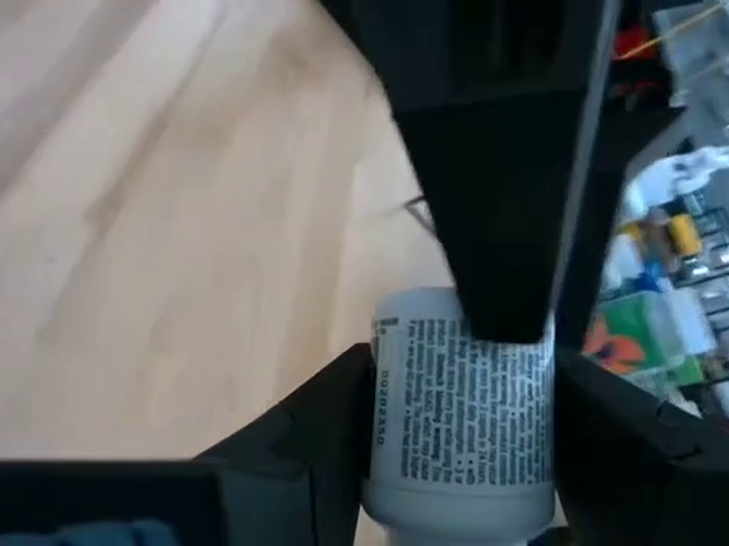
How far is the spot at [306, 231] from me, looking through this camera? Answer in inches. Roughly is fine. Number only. 18
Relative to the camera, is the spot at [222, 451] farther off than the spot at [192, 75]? no
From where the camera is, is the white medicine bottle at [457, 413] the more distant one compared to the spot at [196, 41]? no
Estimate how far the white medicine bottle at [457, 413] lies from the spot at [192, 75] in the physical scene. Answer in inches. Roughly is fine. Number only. 16
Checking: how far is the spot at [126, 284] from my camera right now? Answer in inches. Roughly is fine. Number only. 12
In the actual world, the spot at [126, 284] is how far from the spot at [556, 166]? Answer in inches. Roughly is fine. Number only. 11
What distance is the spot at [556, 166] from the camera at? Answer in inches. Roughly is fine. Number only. 3
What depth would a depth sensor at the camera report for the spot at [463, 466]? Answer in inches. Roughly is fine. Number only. 3
